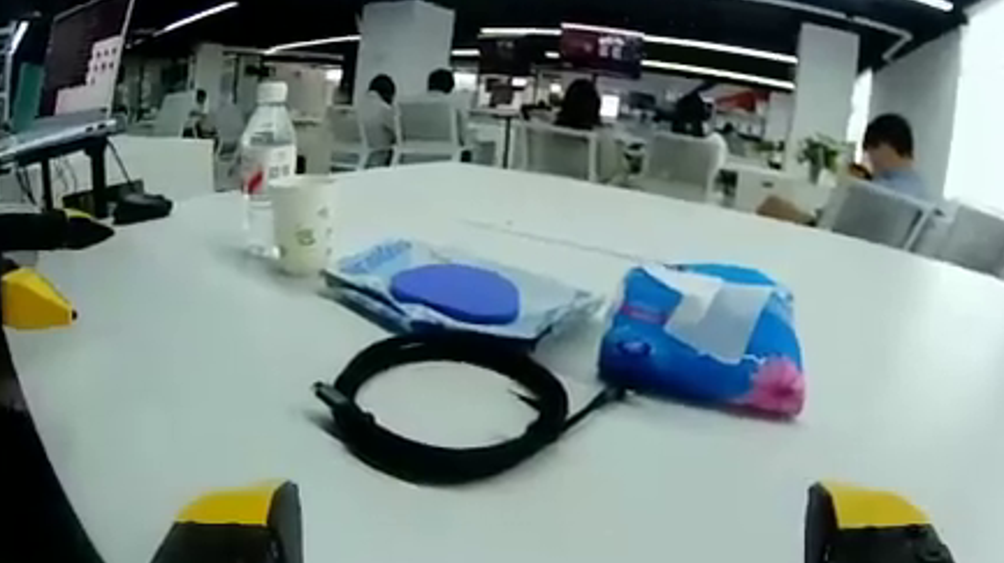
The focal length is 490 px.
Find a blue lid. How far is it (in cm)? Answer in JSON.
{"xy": [464, 293], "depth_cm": 39.0}
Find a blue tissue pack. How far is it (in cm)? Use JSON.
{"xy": [701, 332], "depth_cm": 28.7}
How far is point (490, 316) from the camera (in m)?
0.36
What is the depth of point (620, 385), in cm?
30.5
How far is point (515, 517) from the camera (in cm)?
19.5
